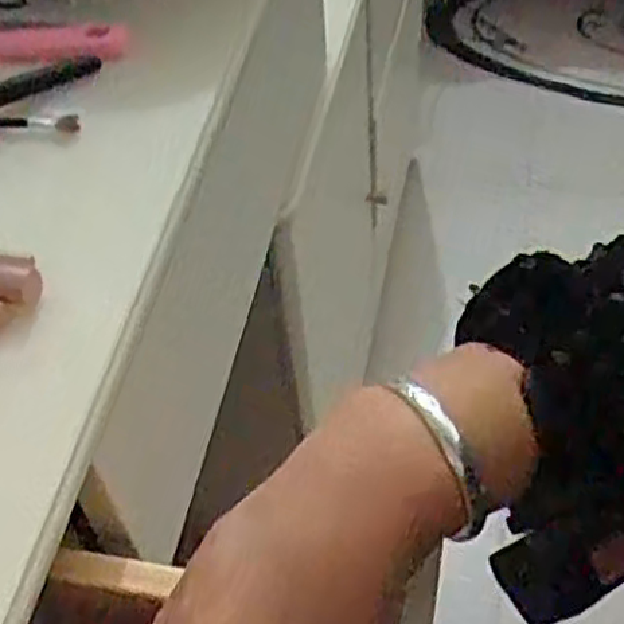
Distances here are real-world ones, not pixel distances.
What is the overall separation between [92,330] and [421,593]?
171mm

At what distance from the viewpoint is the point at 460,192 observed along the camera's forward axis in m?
1.365

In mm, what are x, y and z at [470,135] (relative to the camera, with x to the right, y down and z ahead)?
(227, -253, 1340)

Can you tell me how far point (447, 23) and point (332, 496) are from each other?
149.8 cm

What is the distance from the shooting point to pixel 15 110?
1.531 feet

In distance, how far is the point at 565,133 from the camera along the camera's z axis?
4.339 ft

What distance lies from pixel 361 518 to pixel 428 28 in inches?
58.45

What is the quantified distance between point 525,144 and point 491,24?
42.8cm

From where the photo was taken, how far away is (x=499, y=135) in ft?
4.428

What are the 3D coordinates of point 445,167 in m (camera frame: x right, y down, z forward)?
(0.193, -0.208, 1.345)

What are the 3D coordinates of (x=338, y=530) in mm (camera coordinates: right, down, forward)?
(8, 71, 300)

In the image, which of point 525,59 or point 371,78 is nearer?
point 371,78

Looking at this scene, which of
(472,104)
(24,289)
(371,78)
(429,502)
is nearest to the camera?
(429,502)

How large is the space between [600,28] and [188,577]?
161.1 cm

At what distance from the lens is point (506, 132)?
1.349 m

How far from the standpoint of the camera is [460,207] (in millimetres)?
1372

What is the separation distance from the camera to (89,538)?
0.433 metres

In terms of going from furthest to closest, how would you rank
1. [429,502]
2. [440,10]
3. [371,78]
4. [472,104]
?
[440,10]
[472,104]
[371,78]
[429,502]

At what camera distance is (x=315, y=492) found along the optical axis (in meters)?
0.303

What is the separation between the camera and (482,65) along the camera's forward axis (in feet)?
5.719

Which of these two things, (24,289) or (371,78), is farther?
(371,78)

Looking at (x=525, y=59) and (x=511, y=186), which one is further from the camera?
(x=525, y=59)

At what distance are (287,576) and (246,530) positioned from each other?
0.087 feet
